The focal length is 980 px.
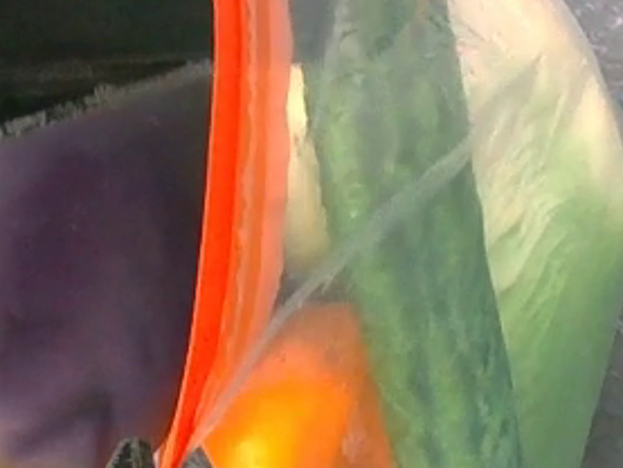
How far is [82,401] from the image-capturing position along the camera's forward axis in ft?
0.632

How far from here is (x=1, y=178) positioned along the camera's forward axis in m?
0.207

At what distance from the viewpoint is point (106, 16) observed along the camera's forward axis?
151 millimetres

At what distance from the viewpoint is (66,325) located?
0.646 feet
